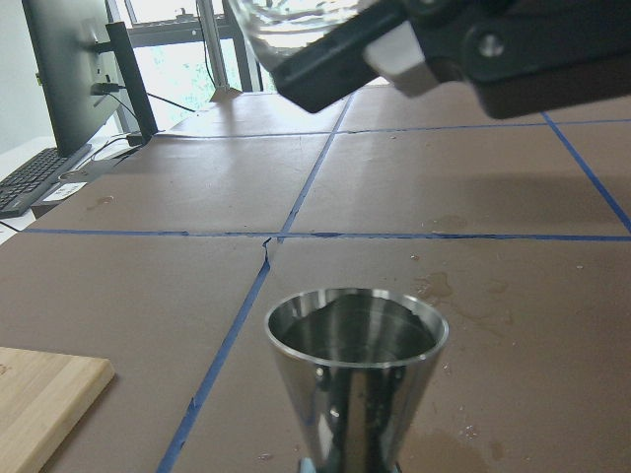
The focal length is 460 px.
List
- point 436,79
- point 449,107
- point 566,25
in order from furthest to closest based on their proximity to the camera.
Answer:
point 449,107
point 436,79
point 566,25

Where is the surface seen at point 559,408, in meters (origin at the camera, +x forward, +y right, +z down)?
(0.322, 0.171, 0.119)

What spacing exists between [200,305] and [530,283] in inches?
12.90

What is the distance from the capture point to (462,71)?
0.353 ft

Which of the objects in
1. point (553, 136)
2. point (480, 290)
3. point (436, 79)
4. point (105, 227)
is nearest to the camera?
point (436, 79)

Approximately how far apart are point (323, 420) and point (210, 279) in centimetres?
41.2

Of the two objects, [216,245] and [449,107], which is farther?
[449,107]

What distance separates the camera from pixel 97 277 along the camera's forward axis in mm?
538

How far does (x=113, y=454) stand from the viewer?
0.328m

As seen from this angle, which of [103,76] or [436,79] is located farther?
[103,76]

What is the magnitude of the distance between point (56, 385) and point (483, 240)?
44.0 centimetres

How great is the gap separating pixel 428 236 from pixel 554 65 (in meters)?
0.452

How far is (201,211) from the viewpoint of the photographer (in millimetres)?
664

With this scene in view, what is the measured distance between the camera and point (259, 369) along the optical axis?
0.386 m

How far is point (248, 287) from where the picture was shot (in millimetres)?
489

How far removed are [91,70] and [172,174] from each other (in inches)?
14.52

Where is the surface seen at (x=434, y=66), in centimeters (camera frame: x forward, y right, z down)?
(11.3, 2.9, -4.2)

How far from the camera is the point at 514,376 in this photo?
0.350 m

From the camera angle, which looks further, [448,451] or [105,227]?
[105,227]

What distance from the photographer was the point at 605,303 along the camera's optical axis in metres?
0.409

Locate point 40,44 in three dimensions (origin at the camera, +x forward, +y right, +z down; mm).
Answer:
(757, -457, -323)

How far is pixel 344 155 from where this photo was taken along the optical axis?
0.799 m

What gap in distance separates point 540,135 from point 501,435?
617 mm
